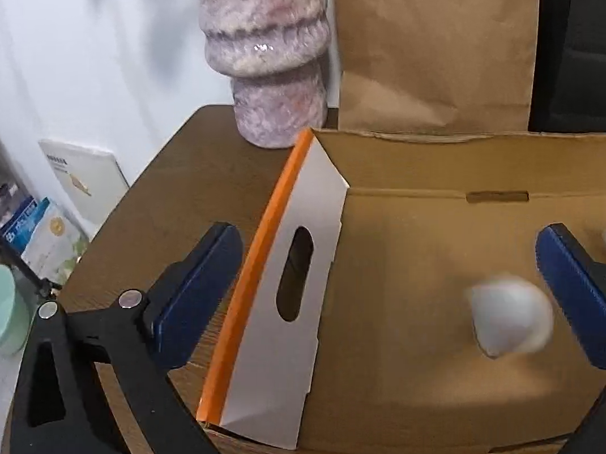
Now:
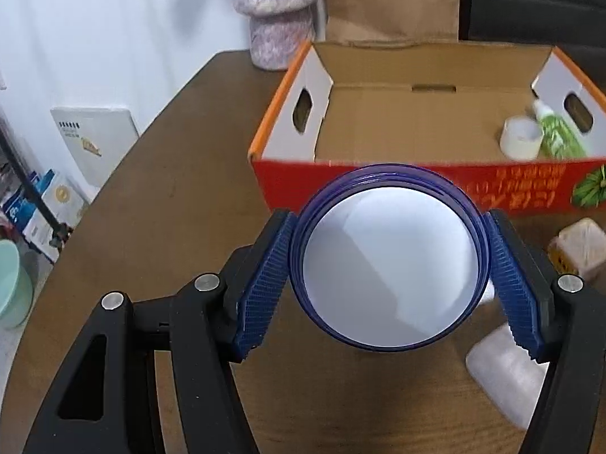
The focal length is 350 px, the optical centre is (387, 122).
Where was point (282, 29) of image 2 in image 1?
[275, 94]
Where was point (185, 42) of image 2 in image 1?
[165, 86]
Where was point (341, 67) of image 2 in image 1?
[360, 165]
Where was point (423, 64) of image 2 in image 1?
[486, 164]
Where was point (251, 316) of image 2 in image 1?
on the gripper
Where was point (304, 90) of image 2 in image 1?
[299, 230]
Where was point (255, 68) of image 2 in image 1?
[244, 140]
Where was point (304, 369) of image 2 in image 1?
out of view
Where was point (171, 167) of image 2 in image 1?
hidden
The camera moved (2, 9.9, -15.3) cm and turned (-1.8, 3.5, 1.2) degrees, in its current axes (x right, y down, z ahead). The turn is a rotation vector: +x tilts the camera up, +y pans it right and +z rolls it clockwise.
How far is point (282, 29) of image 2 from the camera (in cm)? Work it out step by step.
In image 1: (275, 94)
Lens distortion: too large to triangulate
Estimated depth ~ 47.5 cm
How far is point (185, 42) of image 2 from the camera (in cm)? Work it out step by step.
In image 1: (165, 86)
Lens distortion: too large to triangulate
Estimated depth ~ 60.1 cm
